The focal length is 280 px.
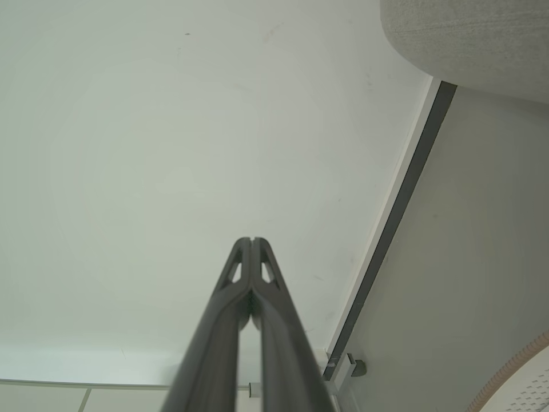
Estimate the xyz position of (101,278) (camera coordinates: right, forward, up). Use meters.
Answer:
(-0.529, 0.804, -0.221)

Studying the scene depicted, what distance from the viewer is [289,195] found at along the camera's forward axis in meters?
0.754

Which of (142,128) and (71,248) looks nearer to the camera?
(142,128)

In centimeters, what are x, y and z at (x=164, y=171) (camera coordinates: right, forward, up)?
(-26.9, 67.8, 8.5)

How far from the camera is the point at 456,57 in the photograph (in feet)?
0.937

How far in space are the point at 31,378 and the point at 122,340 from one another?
18.95 inches

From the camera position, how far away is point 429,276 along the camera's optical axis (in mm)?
699

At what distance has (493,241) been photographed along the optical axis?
1.795ft

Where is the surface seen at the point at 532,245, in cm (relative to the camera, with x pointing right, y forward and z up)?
(43.0, 47.4, -6.5)

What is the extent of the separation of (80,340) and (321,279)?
879 mm

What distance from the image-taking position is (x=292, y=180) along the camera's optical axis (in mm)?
734

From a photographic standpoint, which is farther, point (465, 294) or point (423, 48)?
point (465, 294)

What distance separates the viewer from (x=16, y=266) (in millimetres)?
744

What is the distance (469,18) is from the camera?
0.770 ft

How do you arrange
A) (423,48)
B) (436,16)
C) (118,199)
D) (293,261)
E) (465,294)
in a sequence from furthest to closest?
(293,261) > (118,199) > (465,294) > (423,48) > (436,16)

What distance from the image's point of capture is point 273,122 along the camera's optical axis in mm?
659

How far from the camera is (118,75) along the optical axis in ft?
1.879

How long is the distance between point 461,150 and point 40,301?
124.6 cm

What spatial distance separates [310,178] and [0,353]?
1.282 meters

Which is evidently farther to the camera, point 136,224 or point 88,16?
point 136,224

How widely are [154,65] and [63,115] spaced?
233mm

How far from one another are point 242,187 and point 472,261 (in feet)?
1.756

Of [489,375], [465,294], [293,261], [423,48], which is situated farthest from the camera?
[293,261]
